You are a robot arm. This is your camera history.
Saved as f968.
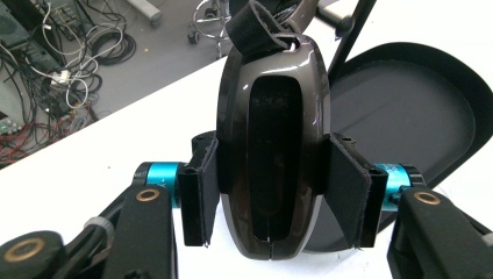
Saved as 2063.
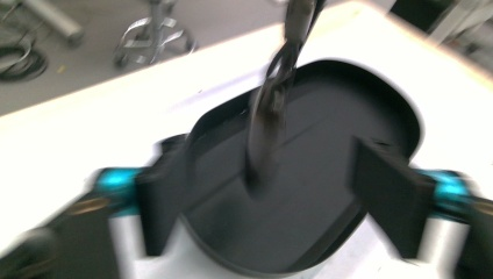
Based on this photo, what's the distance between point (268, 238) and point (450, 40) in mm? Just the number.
2225
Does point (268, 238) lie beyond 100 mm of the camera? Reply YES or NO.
YES.
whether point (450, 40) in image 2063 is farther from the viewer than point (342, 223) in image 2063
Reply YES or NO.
YES.
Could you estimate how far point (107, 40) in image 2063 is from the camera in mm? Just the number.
1238
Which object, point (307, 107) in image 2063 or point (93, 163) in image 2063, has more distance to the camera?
point (307, 107) in image 2063
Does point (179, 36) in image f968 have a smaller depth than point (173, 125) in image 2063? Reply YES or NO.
NO.
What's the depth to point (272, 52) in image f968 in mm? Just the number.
73
